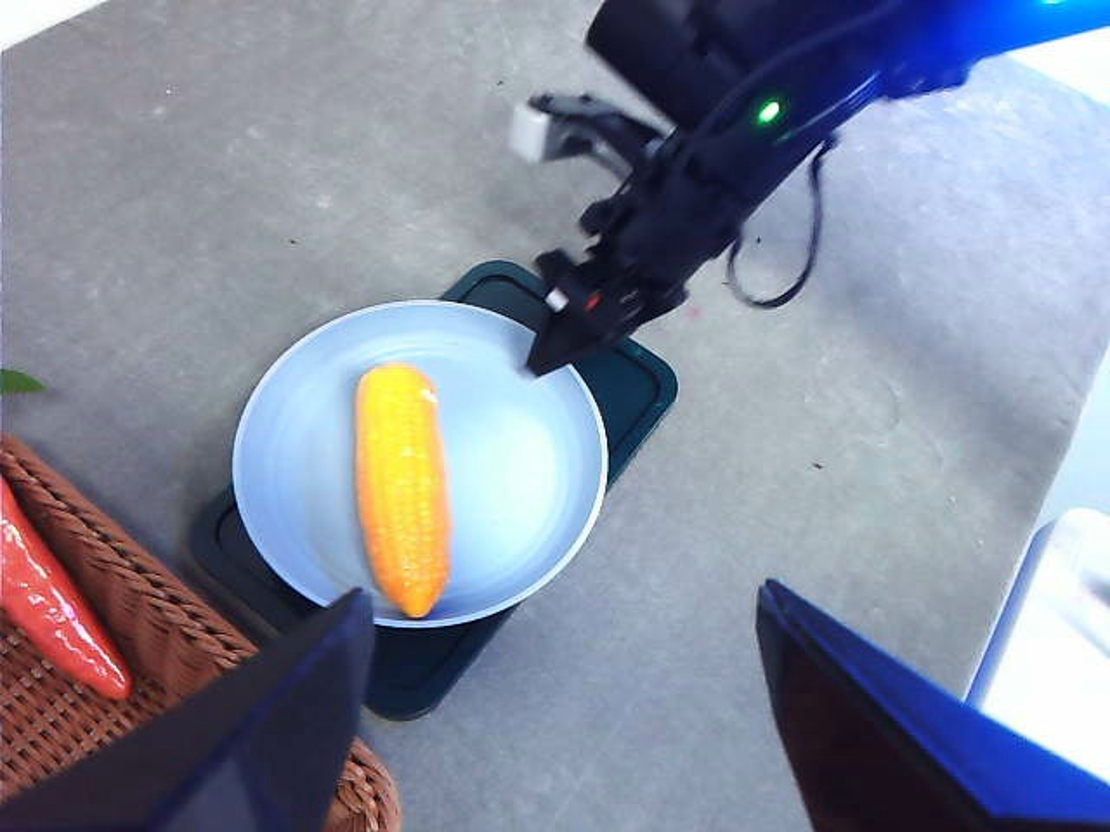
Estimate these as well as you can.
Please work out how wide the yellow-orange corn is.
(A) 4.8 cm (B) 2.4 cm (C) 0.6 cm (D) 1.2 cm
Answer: A
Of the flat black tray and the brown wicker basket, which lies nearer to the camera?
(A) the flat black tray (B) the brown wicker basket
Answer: B
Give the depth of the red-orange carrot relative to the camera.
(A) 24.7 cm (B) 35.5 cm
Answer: B
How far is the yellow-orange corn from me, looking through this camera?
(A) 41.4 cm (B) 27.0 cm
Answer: A
